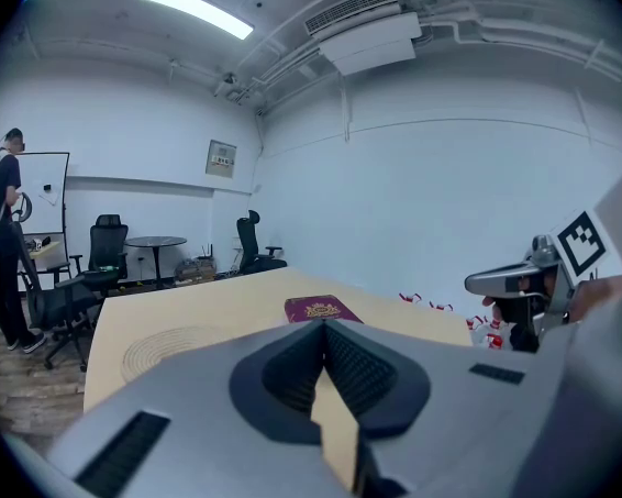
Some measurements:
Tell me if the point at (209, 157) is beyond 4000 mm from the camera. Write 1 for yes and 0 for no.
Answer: 0
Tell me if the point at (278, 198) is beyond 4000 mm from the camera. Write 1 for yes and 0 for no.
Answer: 0
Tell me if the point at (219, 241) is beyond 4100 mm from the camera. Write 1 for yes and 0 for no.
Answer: 0
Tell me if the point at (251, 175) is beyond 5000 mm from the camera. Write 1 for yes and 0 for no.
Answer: 0
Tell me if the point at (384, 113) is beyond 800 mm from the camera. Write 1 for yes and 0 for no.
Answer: 1
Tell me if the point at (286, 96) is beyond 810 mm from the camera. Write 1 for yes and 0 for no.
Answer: 1
